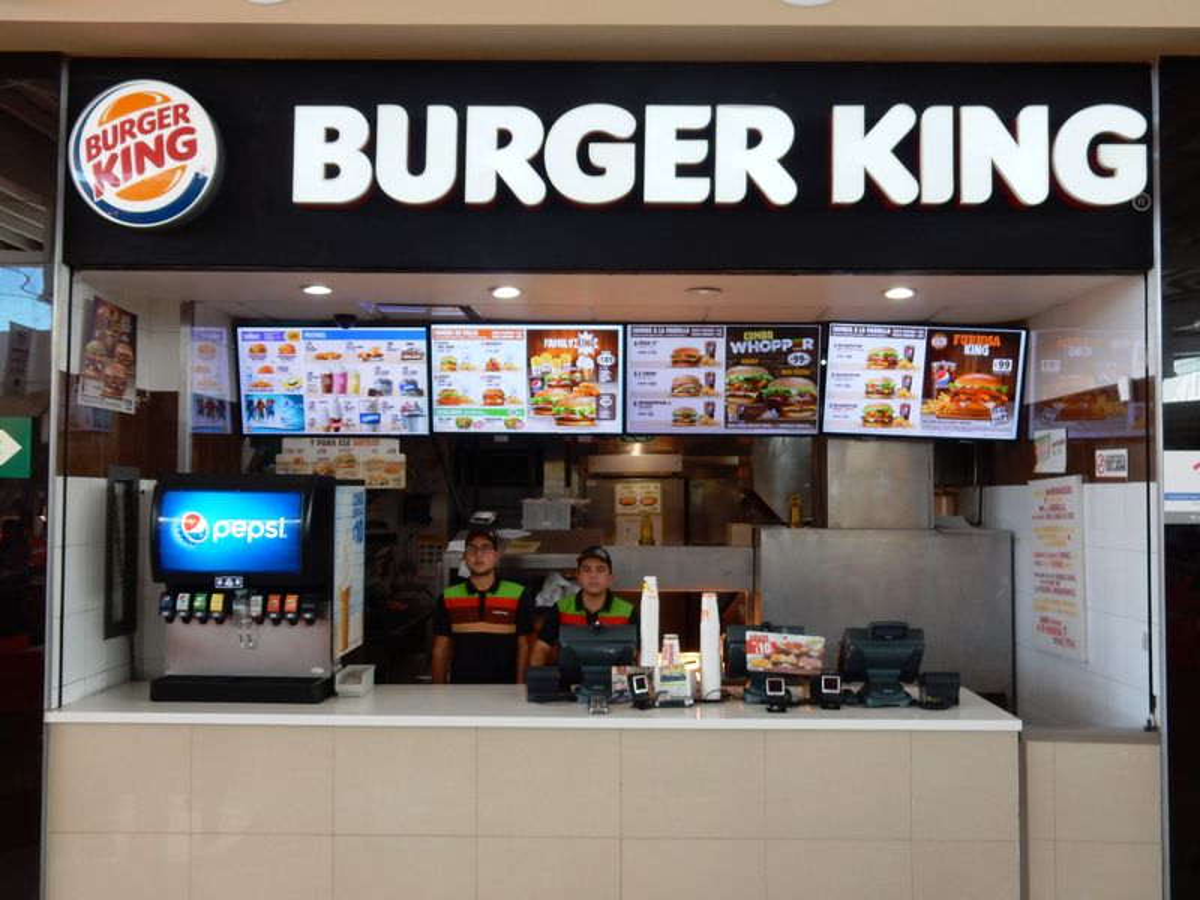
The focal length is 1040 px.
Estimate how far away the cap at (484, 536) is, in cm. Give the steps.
Opposite edges: (464, 539), (499, 540)
Actual size ≈ 18.1 cm
Size in the image = √((499 - 464)² + (540 - 539)²) = 35 px
Depth = focal length · actual size / size in the image = 1040 · 18.1 / 35 = 537.8 cm
